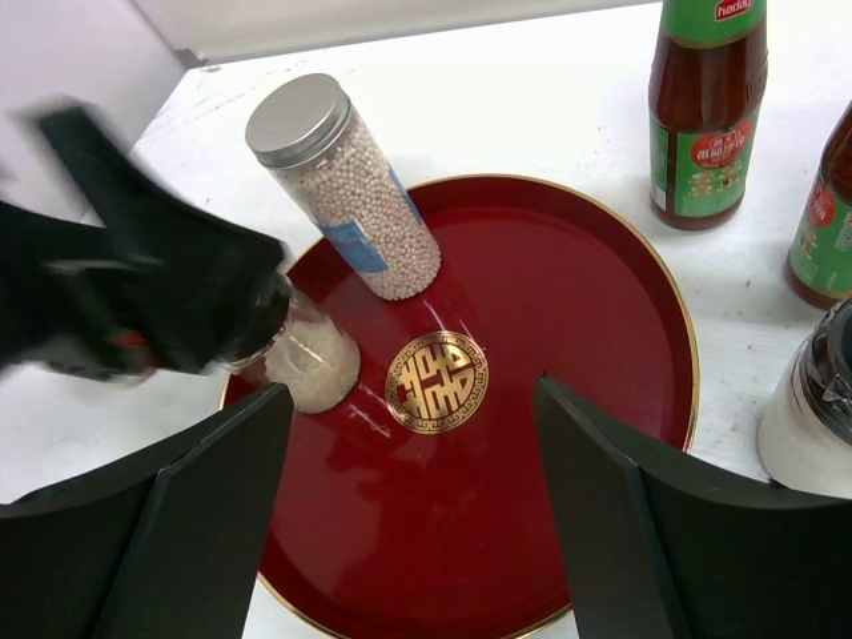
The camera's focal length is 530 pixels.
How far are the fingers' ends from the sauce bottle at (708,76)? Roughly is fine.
20 centimetres.
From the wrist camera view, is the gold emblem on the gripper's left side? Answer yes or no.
No.
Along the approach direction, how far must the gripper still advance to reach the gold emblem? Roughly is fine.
10 centimetres.
